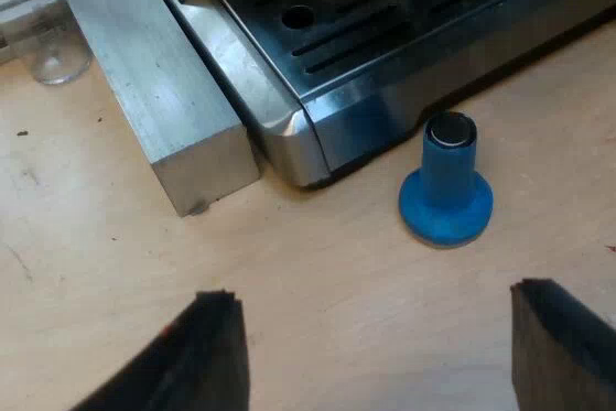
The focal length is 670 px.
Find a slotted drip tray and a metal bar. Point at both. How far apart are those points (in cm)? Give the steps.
Slotted drip tray: pixel (441, 6), depth ~ 37.8 cm
Metal bar: pixel (144, 72), depth ~ 37.2 cm
Offset across the image ~ 16.9 cm
Depth offset = 37.8 - 37.2 = 0.6 cm
Total distance = sqrt(offset across the image**2 + depth offset**2) = sqrt(16.9**2 + 0.6**2) = 16.9 cm
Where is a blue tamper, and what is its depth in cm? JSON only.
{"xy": [447, 182], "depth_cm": 32.4}
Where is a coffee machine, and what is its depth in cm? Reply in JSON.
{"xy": [364, 105], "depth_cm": 35.2}
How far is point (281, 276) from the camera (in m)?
0.353
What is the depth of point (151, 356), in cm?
9.2
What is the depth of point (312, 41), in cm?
36.8
